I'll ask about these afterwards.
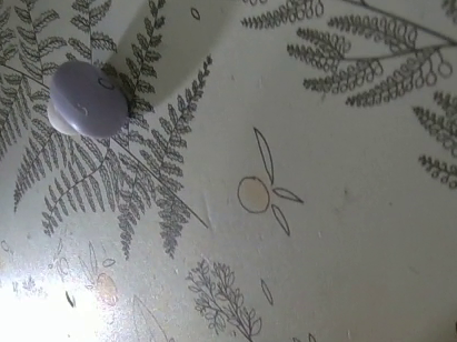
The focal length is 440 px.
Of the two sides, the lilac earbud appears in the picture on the left.
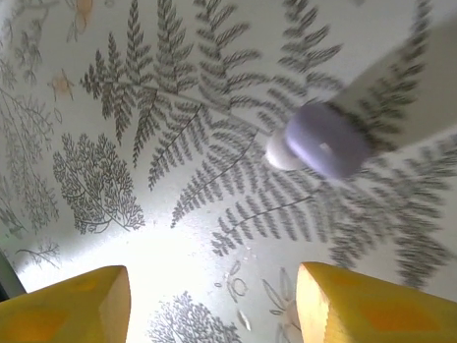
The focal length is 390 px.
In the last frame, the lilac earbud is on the right.
